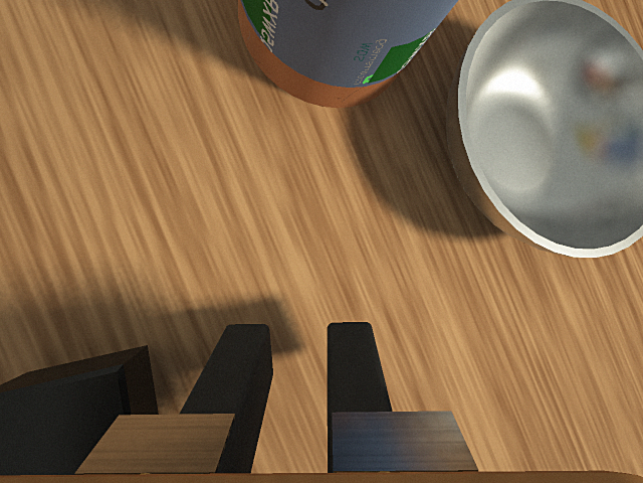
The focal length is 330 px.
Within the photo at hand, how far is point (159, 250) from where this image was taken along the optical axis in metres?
0.109

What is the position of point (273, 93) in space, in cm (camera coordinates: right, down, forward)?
(-1.8, -5.6, 12.3)

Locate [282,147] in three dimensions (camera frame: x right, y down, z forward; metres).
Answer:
(-0.015, -0.035, 0.122)

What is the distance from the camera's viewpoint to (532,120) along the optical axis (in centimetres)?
14.6

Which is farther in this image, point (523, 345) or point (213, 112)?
point (523, 345)

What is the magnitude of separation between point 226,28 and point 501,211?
0.118m

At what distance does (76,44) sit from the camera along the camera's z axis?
10.9 centimetres

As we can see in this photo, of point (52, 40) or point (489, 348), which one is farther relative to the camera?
point (489, 348)

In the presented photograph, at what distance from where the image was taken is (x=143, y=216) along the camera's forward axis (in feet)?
0.358

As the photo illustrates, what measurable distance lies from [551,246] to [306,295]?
8.5 centimetres

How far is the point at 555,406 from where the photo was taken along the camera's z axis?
141 mm

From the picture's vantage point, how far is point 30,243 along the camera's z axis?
10.1cm

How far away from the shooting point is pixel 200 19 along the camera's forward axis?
0.119 metres

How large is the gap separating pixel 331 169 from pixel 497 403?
117mm

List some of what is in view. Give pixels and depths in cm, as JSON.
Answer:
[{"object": "block", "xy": [70, 410], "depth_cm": 7.9}, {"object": "bowl", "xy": [552, 127], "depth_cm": 14.9}]

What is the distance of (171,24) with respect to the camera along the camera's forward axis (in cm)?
11.7

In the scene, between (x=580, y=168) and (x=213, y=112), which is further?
(x=580, y=168)

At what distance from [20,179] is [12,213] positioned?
0.036 feet
